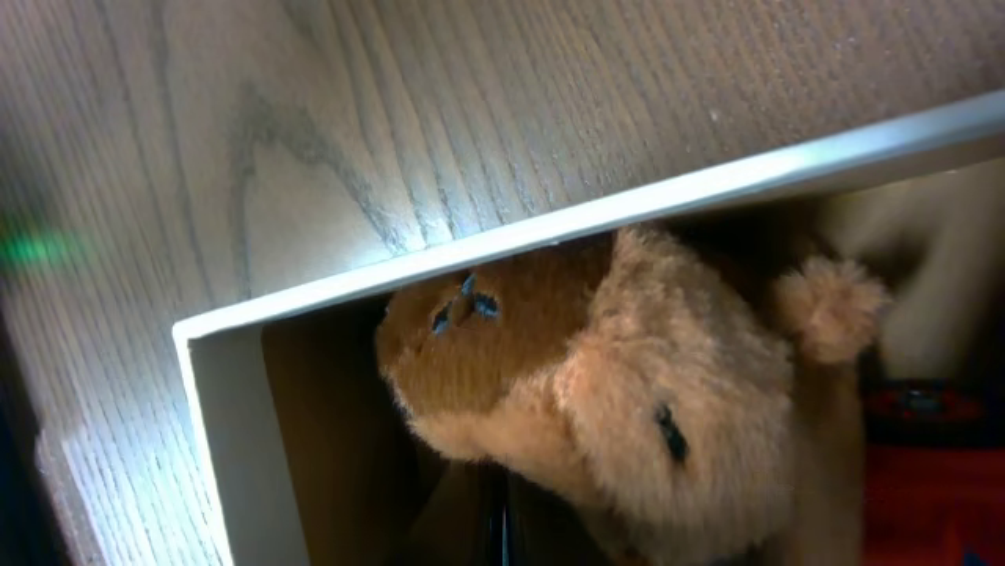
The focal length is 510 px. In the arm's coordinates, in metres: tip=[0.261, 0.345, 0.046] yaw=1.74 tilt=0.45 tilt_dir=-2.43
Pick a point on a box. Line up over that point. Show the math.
Box: pixel (322, 478)
Where the gripper would land: (548, 386)
Offset right in the picture ≈ -0.025 m
Offset up in the picture ≈ 0.002 m
Picture right, in the arm's axes = (cos(yaw), sin(yaw)) = (cos(1.74), sin(1.74)) = (-0.168, 0.986)
Picture up, in the arm's axes = (-sin(yaw), cos(yaw)) = (-0.986, -0.168)
Move = offset right × picture right + offset up × picture up = -0.025 × (-0.168, 0.986) + 0.002 × (-0.986, -0.168) = (0.002, -0.025) m
New position = tip + move = (0.261, 0.345) + (0.002, -0.025) = (0.263, 0.320) m
Length of the move = √(0.002² + (-0.025)²) = 0.025 m
Lined up already (within 0.02 m)? 0.025 ≥ 0.02, so no
